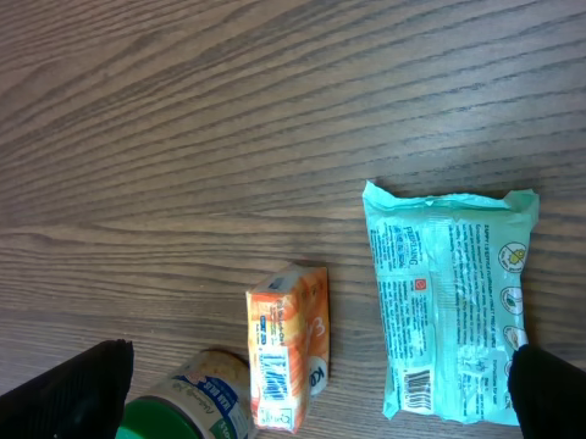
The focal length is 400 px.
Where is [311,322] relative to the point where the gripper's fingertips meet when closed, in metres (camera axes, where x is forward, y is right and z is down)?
(0.117, 0.003, 0.021)

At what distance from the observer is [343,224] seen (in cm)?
22.1

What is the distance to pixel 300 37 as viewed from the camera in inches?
8.43

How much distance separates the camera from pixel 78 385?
7.9cm

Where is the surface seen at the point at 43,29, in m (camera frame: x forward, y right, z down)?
(0.296, -0.179, -0.137)

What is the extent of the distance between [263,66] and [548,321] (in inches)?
7.93

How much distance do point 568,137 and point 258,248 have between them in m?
0.174

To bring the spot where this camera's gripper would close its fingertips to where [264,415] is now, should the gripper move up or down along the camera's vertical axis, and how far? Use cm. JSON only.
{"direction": "down", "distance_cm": 6.4}

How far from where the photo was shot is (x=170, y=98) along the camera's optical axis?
258 millimetres

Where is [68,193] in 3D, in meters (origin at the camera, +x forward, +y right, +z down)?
(0.312, -0.169, -0.020)

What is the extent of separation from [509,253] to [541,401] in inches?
3.64

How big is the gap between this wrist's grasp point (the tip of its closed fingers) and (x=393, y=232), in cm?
10.1

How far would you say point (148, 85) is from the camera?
26.4 centimetres

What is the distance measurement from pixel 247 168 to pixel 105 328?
183 millimetres

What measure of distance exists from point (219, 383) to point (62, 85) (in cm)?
23.7

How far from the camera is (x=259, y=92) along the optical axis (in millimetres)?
230

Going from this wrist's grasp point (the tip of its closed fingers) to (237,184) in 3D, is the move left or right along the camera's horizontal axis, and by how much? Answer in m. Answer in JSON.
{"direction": "left", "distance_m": 0.041}

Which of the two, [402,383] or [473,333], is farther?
[402,383]

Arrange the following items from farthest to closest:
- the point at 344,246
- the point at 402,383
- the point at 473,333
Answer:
the point at 344,246 > the point at 402,383 > the point at 473,333

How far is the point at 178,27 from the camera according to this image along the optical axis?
24.7cm

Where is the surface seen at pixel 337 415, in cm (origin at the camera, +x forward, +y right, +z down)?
(24.2, 2.8, 12.1)

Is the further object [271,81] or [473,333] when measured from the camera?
[271,81]

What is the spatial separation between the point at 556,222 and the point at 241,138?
0.174m

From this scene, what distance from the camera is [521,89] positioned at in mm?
172

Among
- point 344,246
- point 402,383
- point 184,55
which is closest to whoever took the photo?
point 402,383

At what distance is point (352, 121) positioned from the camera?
0.686 ft

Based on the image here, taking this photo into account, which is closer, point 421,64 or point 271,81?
point 421,64
